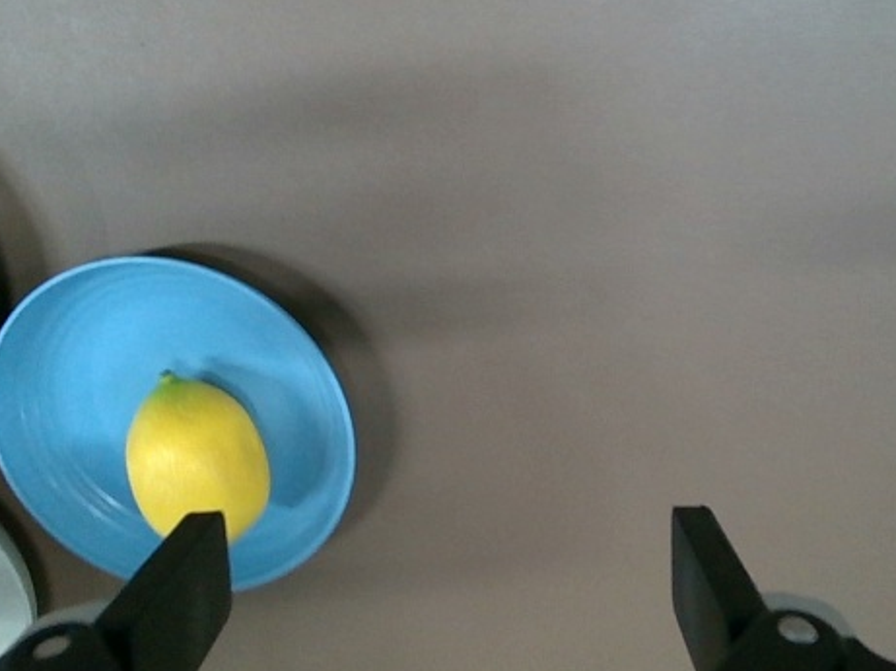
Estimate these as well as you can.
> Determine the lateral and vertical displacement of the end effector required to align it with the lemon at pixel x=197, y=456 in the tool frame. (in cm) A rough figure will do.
13 cm left / 6 cm down
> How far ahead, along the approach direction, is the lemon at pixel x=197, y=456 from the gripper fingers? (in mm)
roughly 189 mm
